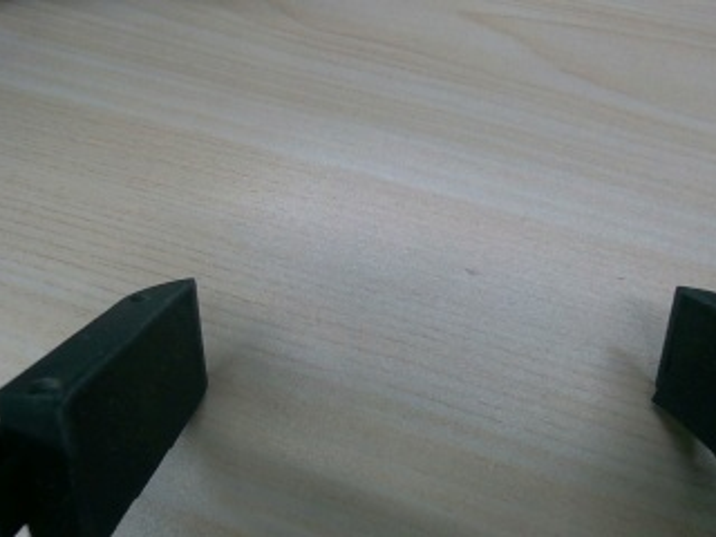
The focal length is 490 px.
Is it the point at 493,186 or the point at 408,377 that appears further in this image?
the point at 493,186

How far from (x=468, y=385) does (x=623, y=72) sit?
11.1 cm

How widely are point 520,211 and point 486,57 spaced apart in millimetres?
58

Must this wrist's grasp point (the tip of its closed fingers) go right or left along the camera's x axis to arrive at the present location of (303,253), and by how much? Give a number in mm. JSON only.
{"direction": "left", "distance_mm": 28}

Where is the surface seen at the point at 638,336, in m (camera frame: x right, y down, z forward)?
(0.063, 0.015, 0.105)

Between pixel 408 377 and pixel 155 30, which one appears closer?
pixel 408 377

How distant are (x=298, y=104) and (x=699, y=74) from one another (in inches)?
4.81

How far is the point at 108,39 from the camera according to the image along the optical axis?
15.6 cm

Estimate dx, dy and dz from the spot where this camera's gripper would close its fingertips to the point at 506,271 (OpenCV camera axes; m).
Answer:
(0.020, -0.006, 0.001)

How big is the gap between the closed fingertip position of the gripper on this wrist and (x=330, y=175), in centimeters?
4.1

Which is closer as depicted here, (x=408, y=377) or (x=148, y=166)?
(x=408, y=377)

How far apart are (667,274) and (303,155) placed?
0.096 metres

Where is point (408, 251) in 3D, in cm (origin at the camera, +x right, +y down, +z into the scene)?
(1.2, -0.4, 11.6)

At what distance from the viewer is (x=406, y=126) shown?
13.5 cm

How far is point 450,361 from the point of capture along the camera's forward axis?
0.341 feet

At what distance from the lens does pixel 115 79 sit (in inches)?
5.78

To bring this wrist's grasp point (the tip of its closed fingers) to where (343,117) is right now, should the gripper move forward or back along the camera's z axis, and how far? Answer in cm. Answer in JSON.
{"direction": "forward", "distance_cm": 2.5}

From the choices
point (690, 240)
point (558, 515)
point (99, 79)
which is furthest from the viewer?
point (99, 79)

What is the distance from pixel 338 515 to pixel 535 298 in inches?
2.45

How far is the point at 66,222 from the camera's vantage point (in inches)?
4.88

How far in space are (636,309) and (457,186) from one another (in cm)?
5.2

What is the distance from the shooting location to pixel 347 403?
0.101 metres

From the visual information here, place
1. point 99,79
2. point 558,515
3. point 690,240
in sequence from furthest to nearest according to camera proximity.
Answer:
1. point 99,79
2. point 690,240
3. point 558,515

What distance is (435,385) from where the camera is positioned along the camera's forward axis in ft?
0.333

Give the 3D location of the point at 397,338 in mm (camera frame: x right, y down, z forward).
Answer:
(9, 15, 107)

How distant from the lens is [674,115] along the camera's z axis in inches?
5.31

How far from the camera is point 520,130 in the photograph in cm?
13.3
